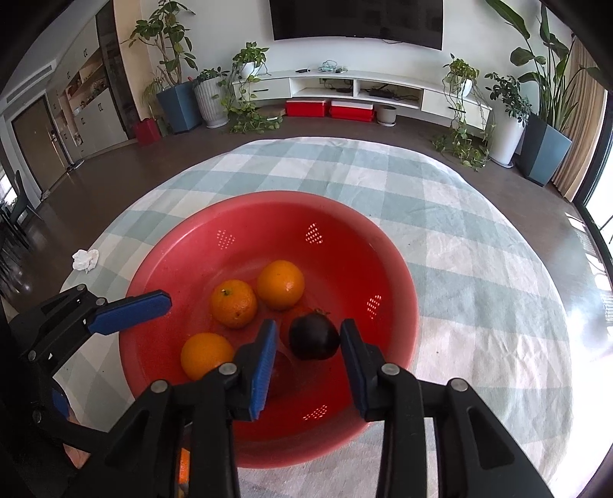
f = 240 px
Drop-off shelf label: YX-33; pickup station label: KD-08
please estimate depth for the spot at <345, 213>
The camera is 0.166 metres from the spot at <345, 213>.
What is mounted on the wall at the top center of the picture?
A black flat-screen TV
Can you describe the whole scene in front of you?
A red bowl holding orange fruits and a dark round object sits on a table with a pale checked covering, with your gripper reaching in from the lower left. Behind the table is a room with a long white cabinet, a wall-mounted screen and several potted plants.
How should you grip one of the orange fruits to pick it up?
Gently, around its sides, without squeezing hard
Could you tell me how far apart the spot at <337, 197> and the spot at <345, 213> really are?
Estimated: 0.100 metres.
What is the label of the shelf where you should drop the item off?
YX-33
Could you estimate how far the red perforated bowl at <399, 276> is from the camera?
0.136 metres, roughly.
